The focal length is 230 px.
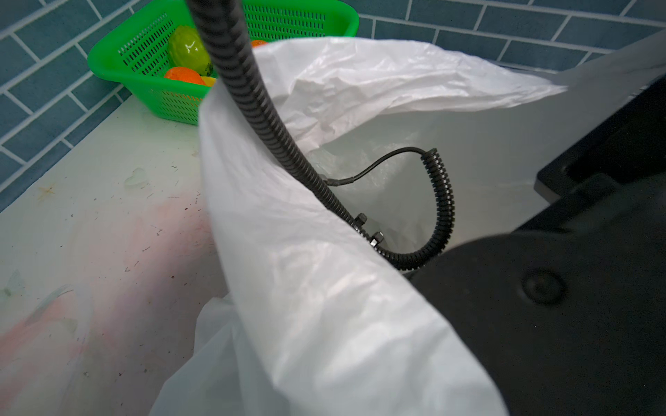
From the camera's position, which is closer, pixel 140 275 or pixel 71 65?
pixel 140 275

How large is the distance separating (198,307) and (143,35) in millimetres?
440

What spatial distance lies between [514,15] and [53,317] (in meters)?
0.78

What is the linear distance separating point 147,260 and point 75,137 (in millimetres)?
316

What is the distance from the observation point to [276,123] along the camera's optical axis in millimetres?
70

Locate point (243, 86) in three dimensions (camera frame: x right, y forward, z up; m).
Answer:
(-0.022, 0.062, 0.034)

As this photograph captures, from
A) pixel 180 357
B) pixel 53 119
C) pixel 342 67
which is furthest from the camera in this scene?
pixel 53 119

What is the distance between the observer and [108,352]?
0.841 feet

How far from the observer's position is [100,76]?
1.069 feet

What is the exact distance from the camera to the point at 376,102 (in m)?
0.10

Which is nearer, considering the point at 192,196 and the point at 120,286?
the point at 120,286

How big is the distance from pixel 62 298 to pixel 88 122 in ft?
1.06

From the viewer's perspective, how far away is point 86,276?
0.965 feet

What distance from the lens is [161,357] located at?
0.25m

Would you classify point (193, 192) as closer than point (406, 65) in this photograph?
No

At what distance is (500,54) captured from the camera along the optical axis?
441mm

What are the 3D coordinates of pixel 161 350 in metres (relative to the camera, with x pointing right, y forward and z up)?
(-0.180, 0.256, -0.128)

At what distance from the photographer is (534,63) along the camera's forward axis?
0.43m

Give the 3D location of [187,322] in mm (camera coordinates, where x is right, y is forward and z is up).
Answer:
(-158, 268, -104)

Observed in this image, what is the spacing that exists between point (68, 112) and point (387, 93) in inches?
22.82

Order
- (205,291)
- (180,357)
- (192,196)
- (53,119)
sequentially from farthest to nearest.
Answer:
(53,119)
(192,196)
(205,291)
(180,357)

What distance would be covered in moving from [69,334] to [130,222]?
13.7cm

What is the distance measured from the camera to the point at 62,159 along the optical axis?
0.38 meters
